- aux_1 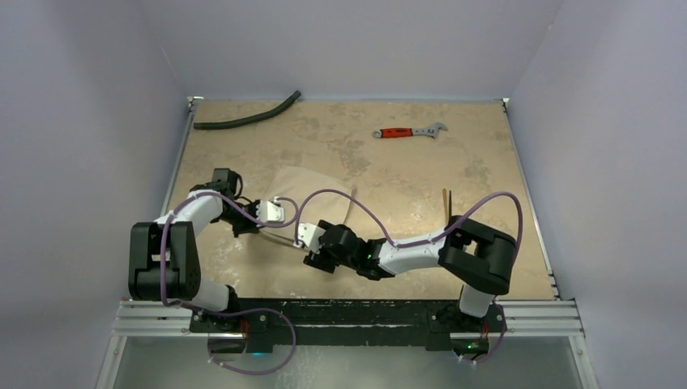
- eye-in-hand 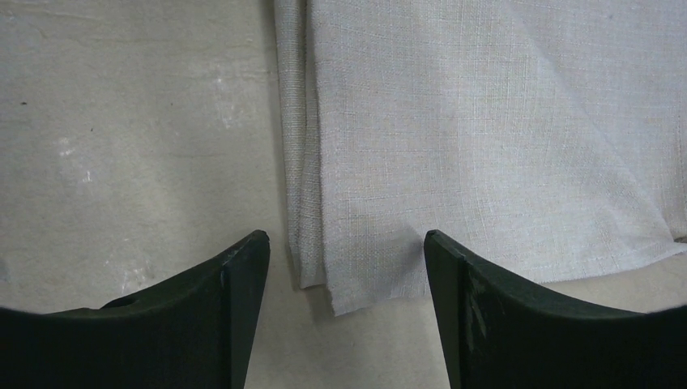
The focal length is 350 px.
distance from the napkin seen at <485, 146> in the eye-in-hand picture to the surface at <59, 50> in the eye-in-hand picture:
19.1 cm
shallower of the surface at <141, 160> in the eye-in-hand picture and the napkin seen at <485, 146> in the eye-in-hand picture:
the surface at <141, 160> in the eye-in-hand picture
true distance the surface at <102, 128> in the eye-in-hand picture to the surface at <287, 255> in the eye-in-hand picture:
9.0 cm
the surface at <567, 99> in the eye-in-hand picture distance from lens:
19.9 cm
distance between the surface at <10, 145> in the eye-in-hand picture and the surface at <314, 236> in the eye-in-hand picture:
11.9 cm
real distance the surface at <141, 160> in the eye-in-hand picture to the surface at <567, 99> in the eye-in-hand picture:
22.0 cm
